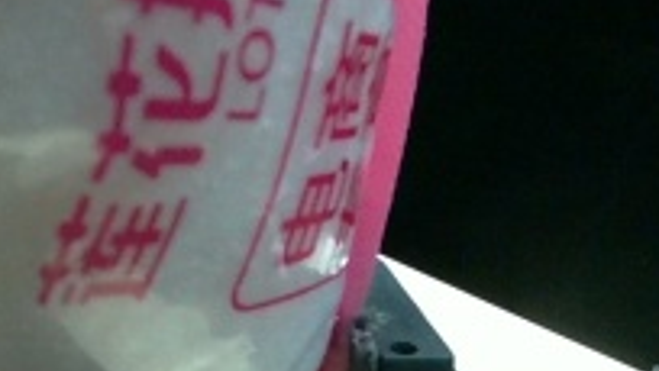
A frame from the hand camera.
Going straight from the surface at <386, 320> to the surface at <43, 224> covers 4 centimeters.
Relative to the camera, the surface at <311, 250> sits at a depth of 7 centimeters.
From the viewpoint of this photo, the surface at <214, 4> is 5 centimeters away.
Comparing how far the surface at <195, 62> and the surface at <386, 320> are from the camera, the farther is the surface at <386, 320>.
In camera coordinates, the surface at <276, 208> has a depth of 6 centimeters.
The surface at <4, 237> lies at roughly 5 centimeters from the camera.
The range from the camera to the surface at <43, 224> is 5 centimeters.
